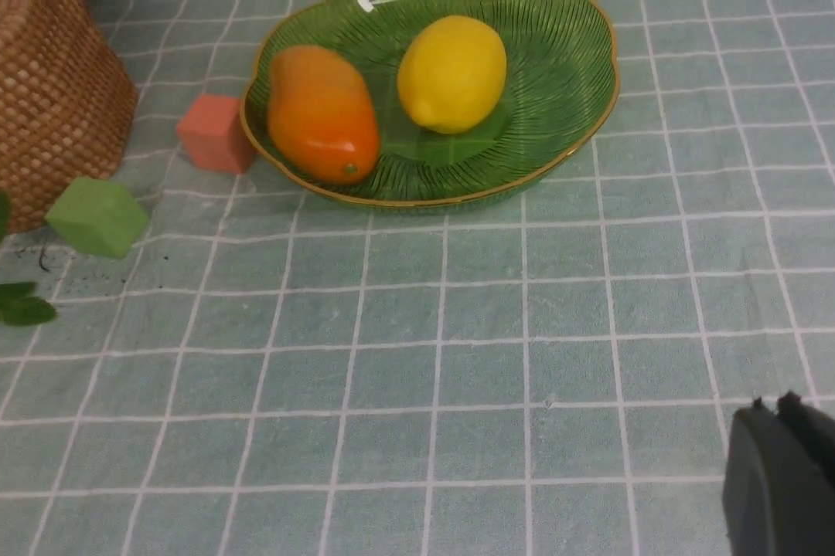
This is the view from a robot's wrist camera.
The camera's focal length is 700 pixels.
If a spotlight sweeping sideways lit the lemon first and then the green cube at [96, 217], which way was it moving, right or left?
Left
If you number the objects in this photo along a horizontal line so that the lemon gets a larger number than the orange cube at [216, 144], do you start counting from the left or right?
Left
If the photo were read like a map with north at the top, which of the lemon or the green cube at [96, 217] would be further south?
The green cube
